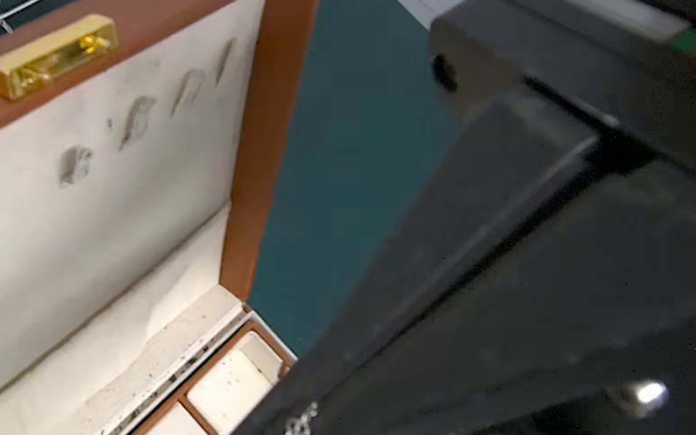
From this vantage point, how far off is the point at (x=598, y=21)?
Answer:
That's 12 centimeters.
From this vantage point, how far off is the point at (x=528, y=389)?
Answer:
That's 9 centimeters.
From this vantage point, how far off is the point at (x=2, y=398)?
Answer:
That's 19 centimeters.
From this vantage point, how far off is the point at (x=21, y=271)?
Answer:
That's 17 centimeters.
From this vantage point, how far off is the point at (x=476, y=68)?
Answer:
That's 12 centimeters.
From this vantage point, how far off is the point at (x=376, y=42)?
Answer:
That's 62 centimeters.
